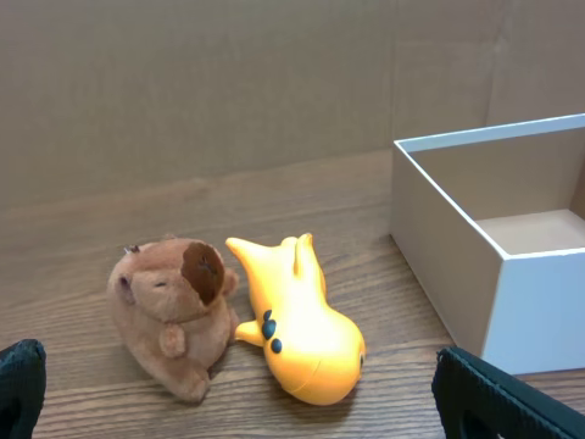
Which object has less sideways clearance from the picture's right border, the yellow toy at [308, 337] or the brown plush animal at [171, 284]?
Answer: the yellow toy
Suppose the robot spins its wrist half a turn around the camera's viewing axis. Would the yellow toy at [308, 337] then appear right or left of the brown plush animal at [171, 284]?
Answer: left
